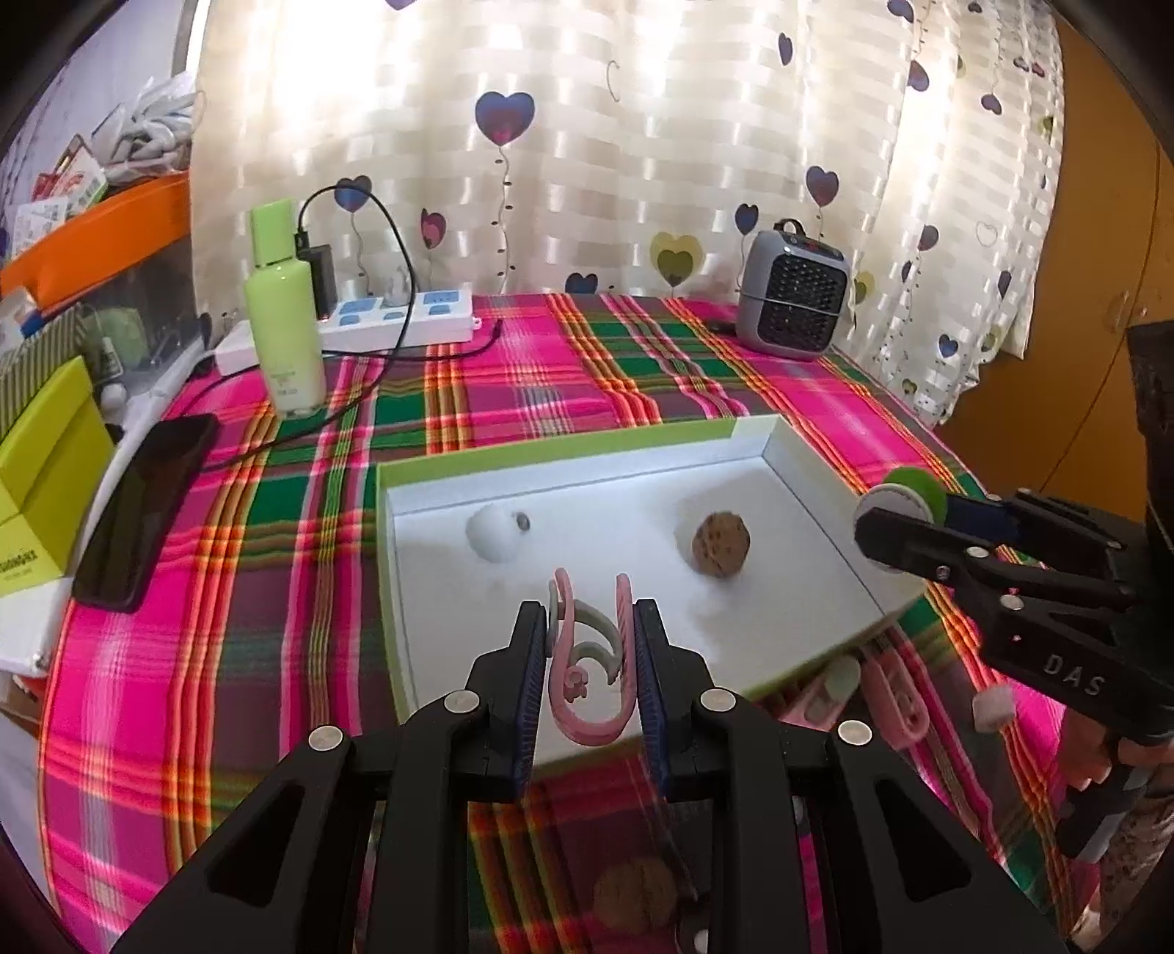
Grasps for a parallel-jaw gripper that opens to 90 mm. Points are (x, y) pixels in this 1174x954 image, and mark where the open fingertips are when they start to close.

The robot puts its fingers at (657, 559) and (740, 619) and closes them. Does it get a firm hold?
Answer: No

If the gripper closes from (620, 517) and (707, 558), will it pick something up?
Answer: No

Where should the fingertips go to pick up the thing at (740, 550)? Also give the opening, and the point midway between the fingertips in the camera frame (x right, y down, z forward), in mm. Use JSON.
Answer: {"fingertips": [[673, 536], [758, 580]], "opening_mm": 49, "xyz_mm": [64, 29, 219]}

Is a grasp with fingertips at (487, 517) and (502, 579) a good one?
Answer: Yes

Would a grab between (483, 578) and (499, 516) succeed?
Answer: Yes

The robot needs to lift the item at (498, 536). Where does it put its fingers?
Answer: [[460, 537], [520, 569]]

